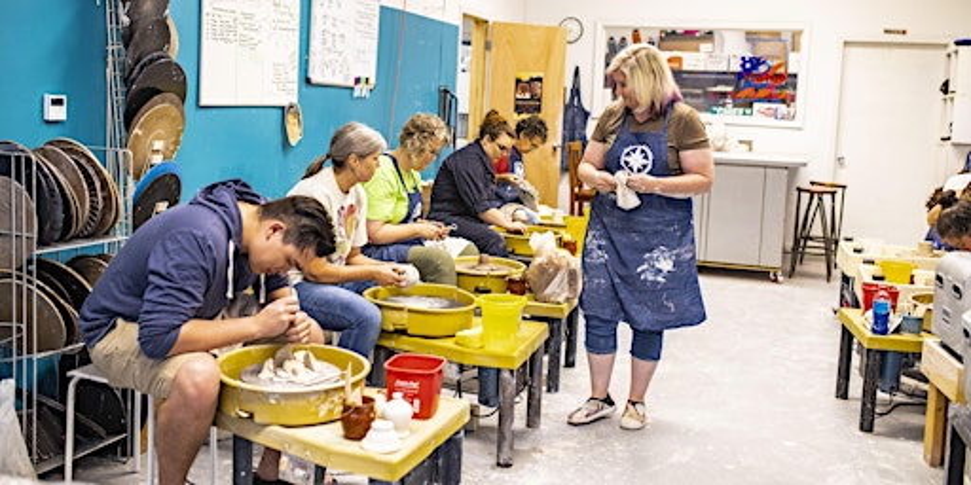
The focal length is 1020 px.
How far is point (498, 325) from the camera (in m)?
3.57
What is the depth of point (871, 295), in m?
4.53
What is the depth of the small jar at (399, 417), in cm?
243.0
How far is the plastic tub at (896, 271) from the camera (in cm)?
503.5
